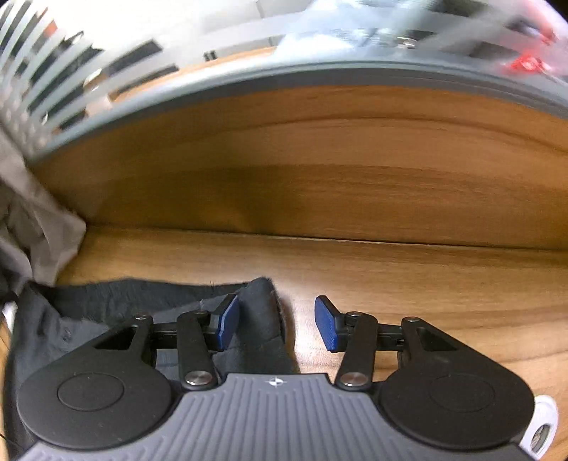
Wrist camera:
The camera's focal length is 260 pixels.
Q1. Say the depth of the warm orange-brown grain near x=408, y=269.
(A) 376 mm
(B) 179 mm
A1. B

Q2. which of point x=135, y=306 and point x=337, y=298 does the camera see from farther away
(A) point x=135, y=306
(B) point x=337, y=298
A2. A

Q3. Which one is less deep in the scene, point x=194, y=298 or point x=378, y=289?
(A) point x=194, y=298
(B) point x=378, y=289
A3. B

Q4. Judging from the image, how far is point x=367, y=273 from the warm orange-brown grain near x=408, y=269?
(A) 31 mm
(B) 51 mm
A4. A

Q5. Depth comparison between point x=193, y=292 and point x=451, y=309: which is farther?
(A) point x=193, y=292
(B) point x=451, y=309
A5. A

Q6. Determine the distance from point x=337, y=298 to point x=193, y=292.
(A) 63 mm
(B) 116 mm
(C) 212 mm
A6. B

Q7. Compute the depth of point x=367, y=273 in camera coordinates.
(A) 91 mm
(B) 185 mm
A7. B

